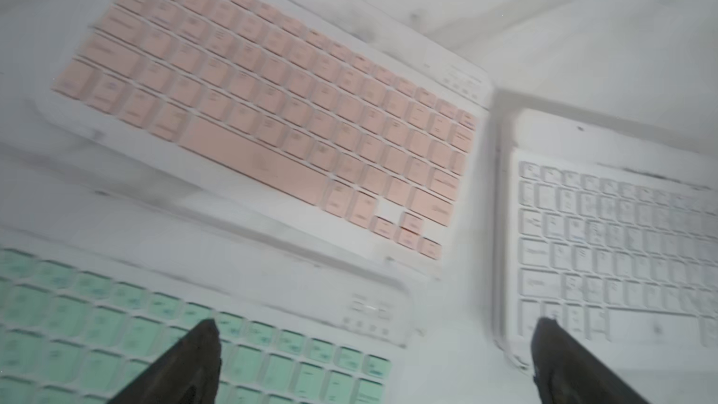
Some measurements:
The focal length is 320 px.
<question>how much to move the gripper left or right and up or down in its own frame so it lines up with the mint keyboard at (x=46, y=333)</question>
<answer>Shift 15.4 centimeters to the left and 4.6 centimeters down.</answer>
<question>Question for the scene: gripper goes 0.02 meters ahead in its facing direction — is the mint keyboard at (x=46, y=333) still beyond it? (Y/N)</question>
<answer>Y</answer>
